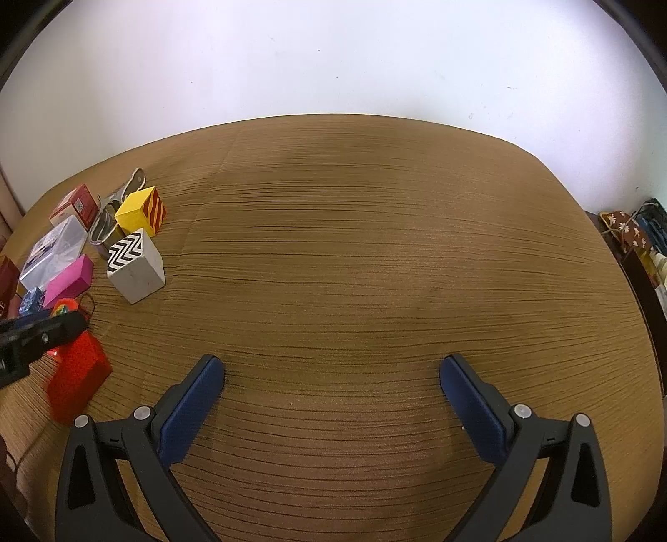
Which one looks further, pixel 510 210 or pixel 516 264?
pixel 510 210

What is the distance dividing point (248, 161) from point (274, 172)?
41mm

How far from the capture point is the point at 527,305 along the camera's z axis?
0.129 meters

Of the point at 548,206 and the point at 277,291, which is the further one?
the point at 548,206

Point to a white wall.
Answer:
[333,53]

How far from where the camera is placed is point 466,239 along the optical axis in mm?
160

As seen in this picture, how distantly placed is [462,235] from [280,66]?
13.06 inches

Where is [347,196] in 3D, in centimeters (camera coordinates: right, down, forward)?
(1.1, -6.4, 18.4)

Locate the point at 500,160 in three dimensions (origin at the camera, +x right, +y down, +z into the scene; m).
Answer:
(0.203, -0.149, 0.240)

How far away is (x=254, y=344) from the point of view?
0.393 ft

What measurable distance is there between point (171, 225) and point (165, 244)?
22 mm

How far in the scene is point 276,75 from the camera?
273 mm

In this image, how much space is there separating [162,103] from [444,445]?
537mm

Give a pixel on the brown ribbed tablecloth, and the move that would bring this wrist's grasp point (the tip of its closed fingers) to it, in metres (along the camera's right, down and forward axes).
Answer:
[375, 250], offset (0.024, -0.056, 0.024)

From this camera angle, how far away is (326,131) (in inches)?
10.17

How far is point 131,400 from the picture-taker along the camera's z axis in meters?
0.097

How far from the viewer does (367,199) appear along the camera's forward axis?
0.182 metres

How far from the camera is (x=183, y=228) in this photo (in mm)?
169

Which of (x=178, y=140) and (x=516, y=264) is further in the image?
(x=178, y=140)
